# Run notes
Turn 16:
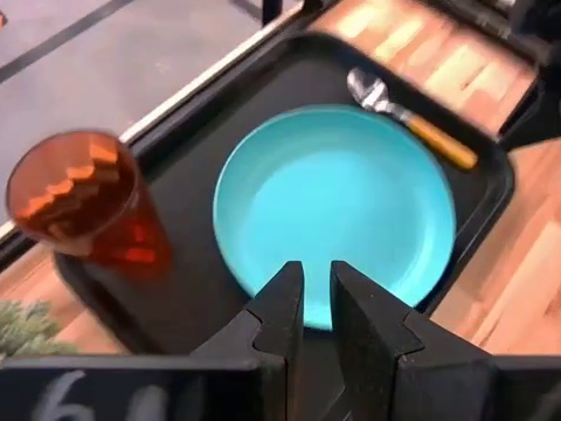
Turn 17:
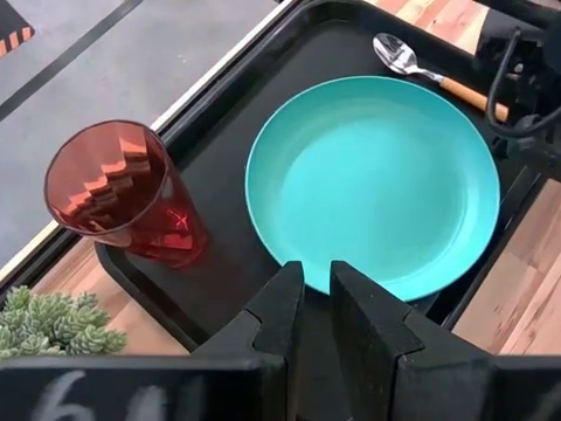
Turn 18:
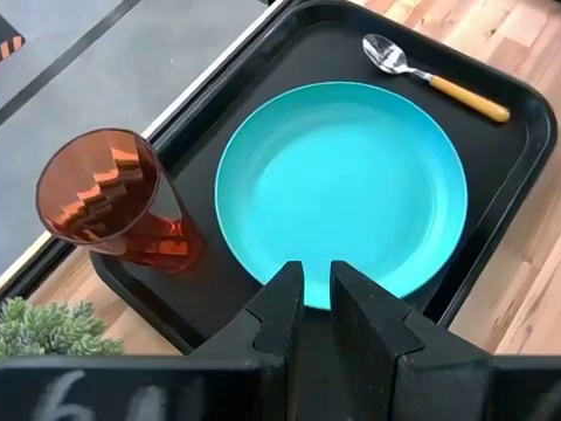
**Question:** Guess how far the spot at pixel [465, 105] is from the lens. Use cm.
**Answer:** 44.6

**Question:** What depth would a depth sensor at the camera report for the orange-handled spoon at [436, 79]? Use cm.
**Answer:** 45.3

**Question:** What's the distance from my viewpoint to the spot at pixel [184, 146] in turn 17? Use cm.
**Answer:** 44.4

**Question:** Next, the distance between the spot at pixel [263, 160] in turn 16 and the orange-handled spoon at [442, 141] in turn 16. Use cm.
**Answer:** 22.5

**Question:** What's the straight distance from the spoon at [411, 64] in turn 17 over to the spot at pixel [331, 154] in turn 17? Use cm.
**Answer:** 15.9

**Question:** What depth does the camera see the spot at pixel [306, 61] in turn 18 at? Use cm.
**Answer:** 49.1

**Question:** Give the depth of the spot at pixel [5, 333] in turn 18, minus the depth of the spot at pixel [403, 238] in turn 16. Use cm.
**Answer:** -14.1

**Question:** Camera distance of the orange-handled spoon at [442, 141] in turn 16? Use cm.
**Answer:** 47.1

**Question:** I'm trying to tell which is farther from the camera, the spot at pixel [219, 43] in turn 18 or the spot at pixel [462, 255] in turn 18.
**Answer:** spot at pixel [219, 43] in turn 18

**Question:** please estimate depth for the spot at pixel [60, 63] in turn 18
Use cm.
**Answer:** 173.5

